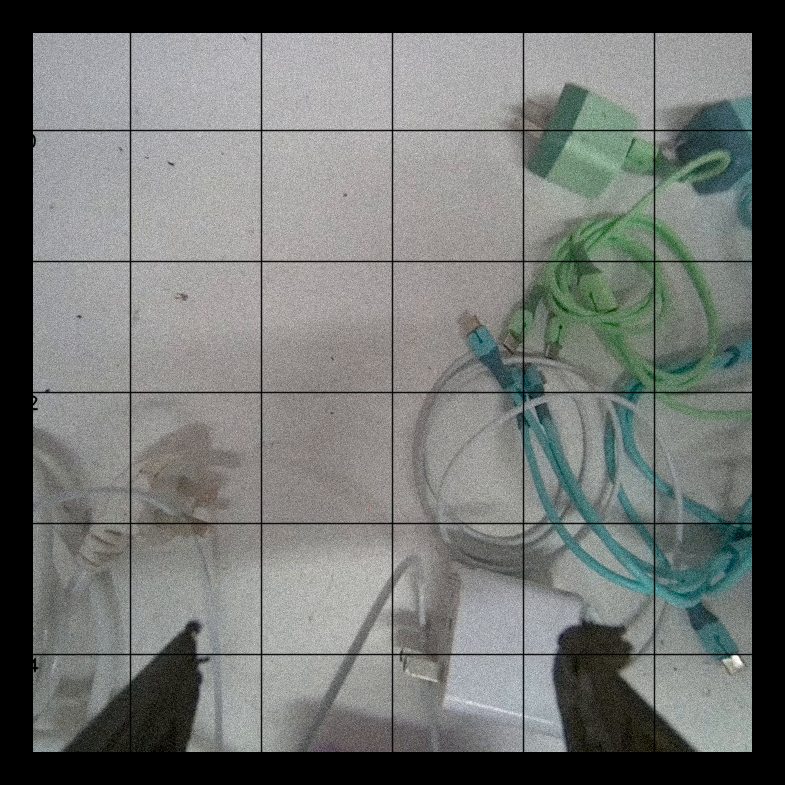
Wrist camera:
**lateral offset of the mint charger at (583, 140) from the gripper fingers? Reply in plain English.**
In the left-right direction, the mint charger at (583, 140) is displaced from the claw by 114 mm right.

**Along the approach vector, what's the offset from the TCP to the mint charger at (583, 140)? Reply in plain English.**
Along where the gripper points, the separation between its tips and the mint charger at (583, 140) is 200 mm.

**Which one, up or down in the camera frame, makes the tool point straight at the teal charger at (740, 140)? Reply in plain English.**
To line up on the teal charger at (740, 140), the camera view shows the gripper should go up.

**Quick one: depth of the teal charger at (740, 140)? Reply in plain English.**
The distance between the lens and the teal charger at (740, 140) is 234 mm.

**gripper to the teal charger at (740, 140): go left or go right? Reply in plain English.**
Horizontally, the teal charger at (740, 140) is offset from the gripper to the right.

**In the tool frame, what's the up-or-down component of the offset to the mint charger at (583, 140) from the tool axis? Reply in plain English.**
The up/down offset of the mint charger at (583, 140) from the tool axis, in the gripper's frame, is 103 mm up.

